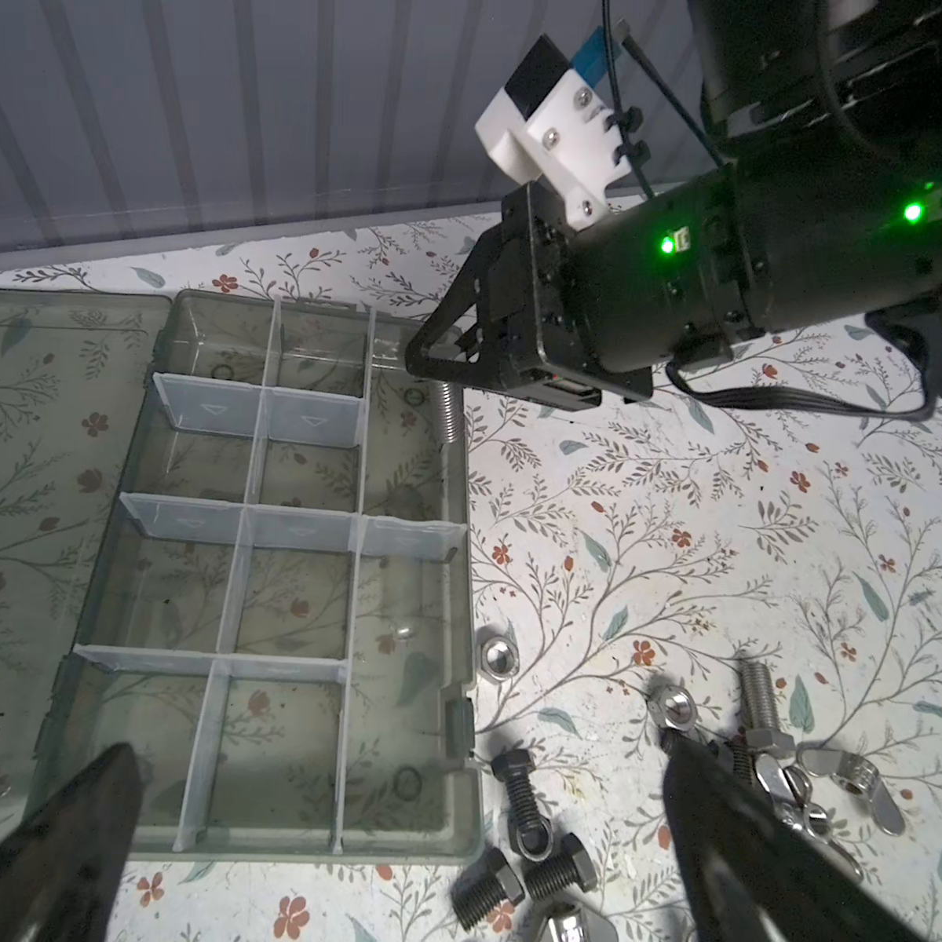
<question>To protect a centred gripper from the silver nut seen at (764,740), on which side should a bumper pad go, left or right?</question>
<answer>right</answer>
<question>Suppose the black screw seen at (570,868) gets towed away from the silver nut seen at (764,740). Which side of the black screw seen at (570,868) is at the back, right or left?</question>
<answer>right</answer>
